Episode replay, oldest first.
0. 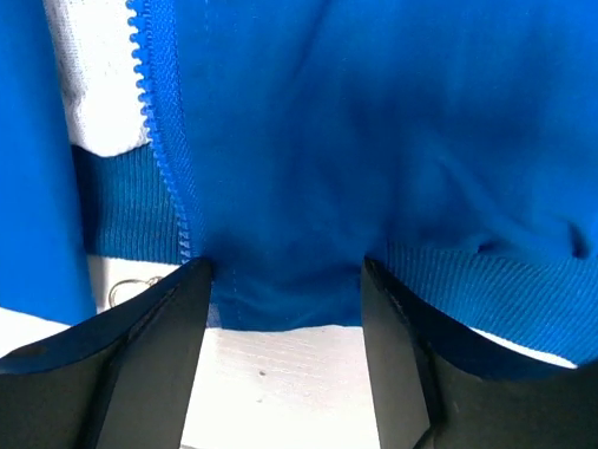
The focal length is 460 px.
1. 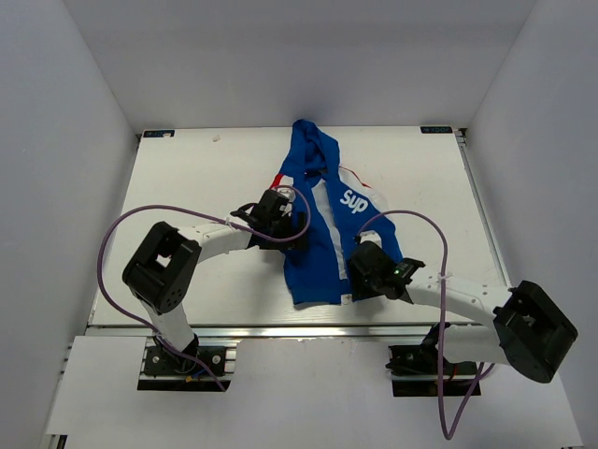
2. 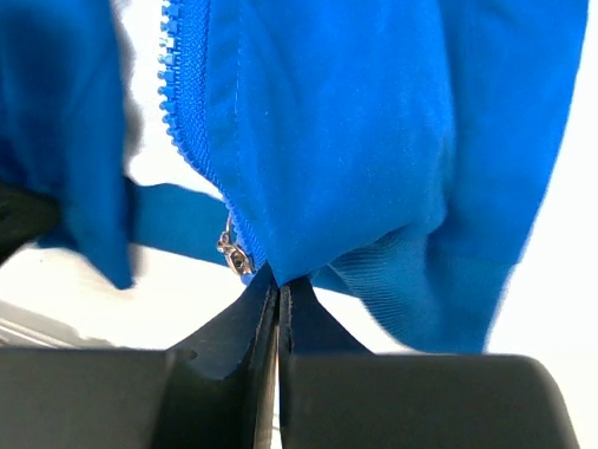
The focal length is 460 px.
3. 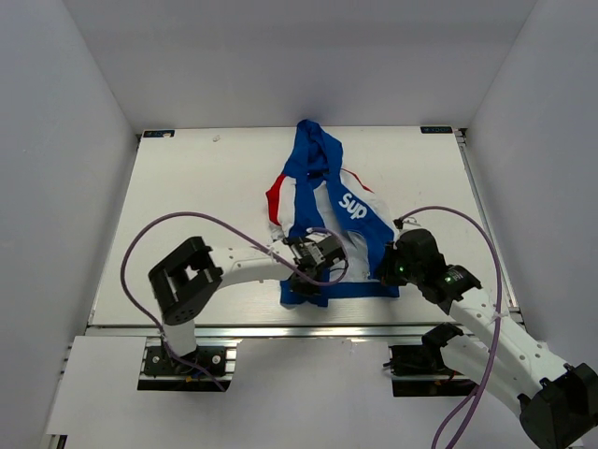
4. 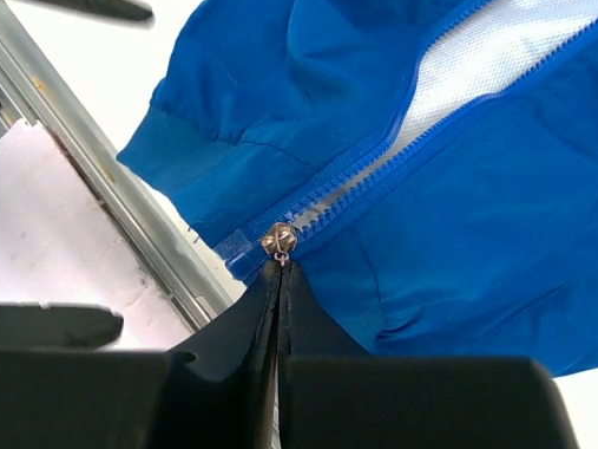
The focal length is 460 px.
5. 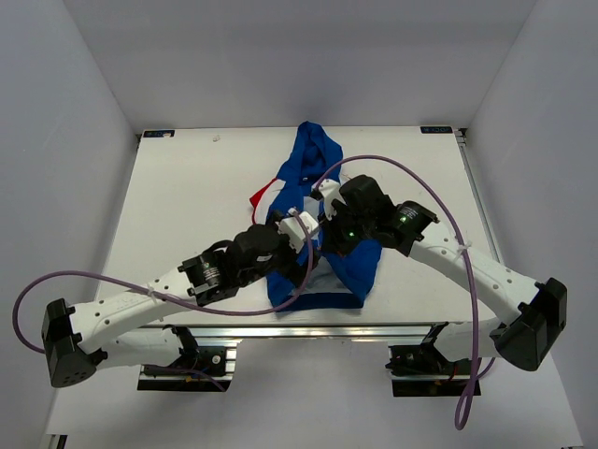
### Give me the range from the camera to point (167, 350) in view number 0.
Point (167, 350) in view number 0 appears at a camera distance of 4.1 in.

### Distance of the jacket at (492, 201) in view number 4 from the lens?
The jacket at (492, 201) in view number 4 is at a depth of 10.6 in.

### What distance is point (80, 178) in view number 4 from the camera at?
Measured from the camera, point (80, 178) in view number 4 is 14.6 in away.

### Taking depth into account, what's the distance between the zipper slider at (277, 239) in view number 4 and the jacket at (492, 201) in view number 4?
The Euclidean distance from the zipper slider at (277, 239) in view number 4 to the jacket at (492, 201) in view number 4 measures 6.7 in.

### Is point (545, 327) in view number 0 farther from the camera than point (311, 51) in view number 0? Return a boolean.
True

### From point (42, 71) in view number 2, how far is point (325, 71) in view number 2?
The Euclidean distance from point (42, 71) in view number 2 to point (325, 71) in view number 2 measures 6.4 in.

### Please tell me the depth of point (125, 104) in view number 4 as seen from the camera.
Point (125, 104) in view number 4 lies at roughly 13.8 in from the camera.

